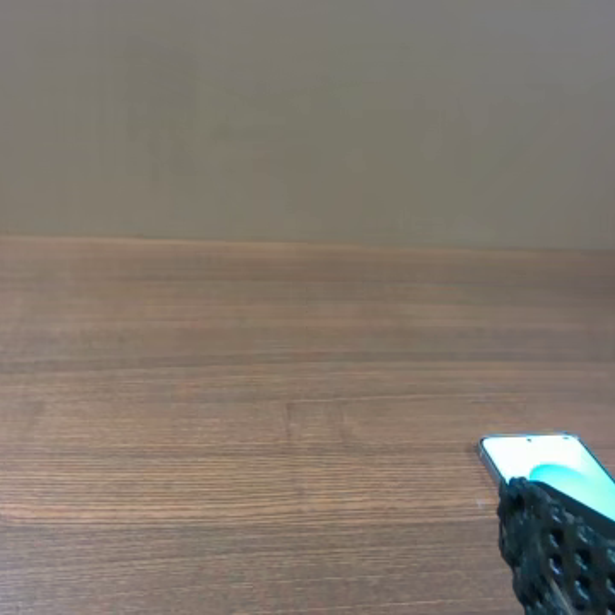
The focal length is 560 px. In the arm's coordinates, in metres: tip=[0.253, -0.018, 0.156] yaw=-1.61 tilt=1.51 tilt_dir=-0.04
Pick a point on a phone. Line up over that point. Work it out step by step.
Phone: at (547, 458)
Where the gripper would land: below the picture
Offset right in the picture ≈ 0.194 m
Offset up in the picture ≈ 0.188 m
Picture right, in the arm's axes = (cos(yaw), sin(yaw)) = (cos(-1.61), sin(-1.61)) = (-0.039, -0.999)
Picture up, in the arm's axes = (-sin(yaw), cos(yaw)) = (0.999, -0.039)
Move = offset right × picture right + offset up × picture up = 0.194 × (-0.039, -0.999) + 0.188 × (0.999, -0.039) = (0.180, -0.201) m
New position = tip + move = (0.253, -0.018) + (0.180, -0.201) = (0.433, -0.219) m
Distance to move = √(0.180² + (-0.201)²) = 0.270 m
Lined up before the move (within 0.02 m)? 0.270 ≥ 0.02, so no
